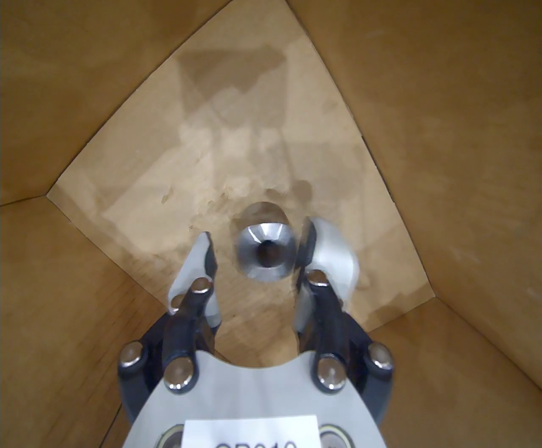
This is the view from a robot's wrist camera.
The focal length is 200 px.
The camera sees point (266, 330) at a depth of 209 millimeters.
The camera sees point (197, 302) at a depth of 80 millimeters.
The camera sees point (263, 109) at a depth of 143 millimeters.
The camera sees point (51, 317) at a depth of 117 millimeters.
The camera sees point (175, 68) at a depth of 134 millimeters.
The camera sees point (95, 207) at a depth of 165 millimeters.
